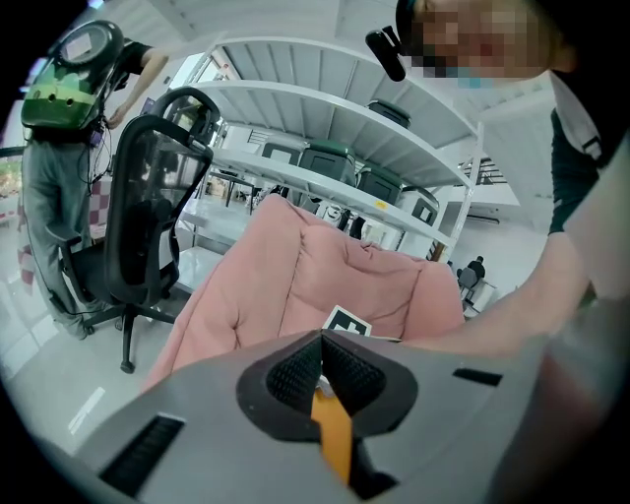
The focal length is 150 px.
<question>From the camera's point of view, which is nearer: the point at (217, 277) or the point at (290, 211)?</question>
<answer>Closer: the point at (217, 277)</answer>
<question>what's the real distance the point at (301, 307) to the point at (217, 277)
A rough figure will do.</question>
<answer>About 20 cm apart.</answer>
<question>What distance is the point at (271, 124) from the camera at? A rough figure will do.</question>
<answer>It's roughly 95 cm from the lens.</answer>
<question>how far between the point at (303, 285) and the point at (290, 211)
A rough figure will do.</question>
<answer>Around 19 cm.</answer>
